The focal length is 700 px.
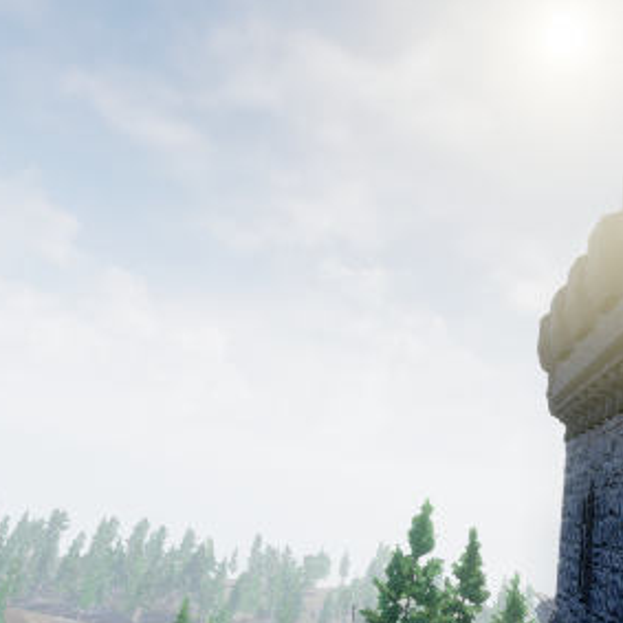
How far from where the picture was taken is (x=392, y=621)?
3717 cm

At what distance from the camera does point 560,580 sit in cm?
1933

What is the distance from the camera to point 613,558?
14251 mm

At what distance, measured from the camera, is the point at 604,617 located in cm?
1444

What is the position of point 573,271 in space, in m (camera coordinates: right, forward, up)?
(6.74, 17.19, 1.05)

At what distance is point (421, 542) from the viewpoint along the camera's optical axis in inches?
1471

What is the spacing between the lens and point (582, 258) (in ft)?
55.1

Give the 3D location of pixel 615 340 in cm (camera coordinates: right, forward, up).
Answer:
(633, 1395, -56)

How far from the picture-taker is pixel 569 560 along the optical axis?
18462mm

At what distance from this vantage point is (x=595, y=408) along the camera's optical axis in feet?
56.8

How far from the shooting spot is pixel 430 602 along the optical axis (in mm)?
36566
